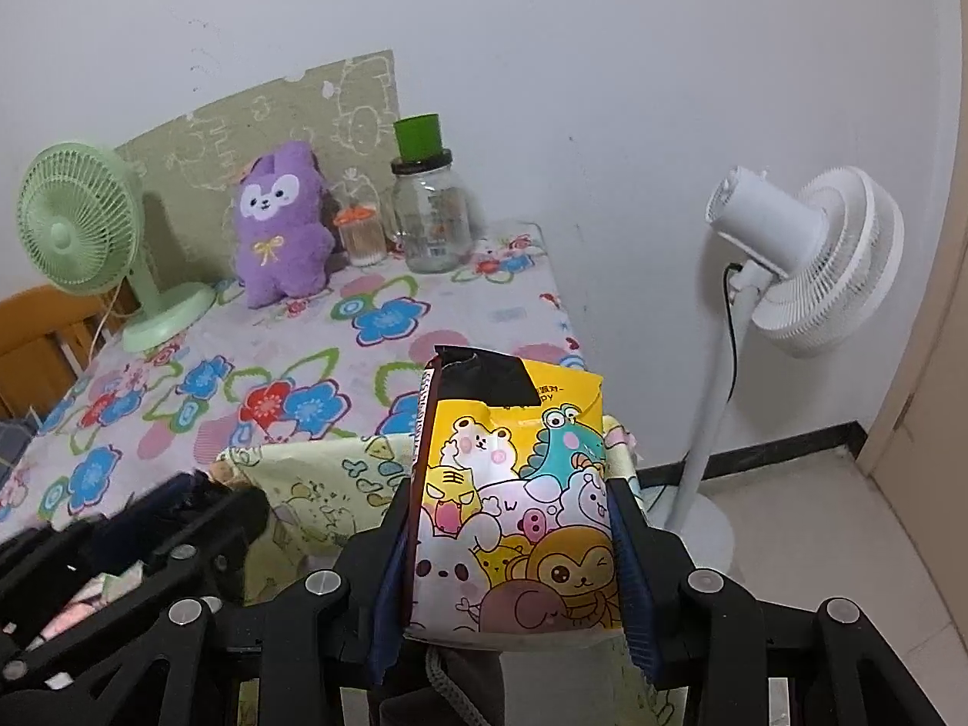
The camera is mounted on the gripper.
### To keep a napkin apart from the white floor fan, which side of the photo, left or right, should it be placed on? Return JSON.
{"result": "left"}

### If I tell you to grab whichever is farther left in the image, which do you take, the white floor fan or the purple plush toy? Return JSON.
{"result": "the purple plush toy"}

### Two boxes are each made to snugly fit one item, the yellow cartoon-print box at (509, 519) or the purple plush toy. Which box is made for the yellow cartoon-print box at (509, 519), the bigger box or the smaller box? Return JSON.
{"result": "the smaller box"}

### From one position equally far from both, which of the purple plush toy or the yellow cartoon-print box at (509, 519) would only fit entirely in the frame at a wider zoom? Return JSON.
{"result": "the purple plush toy"}

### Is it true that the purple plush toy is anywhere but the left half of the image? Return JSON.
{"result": "no"}

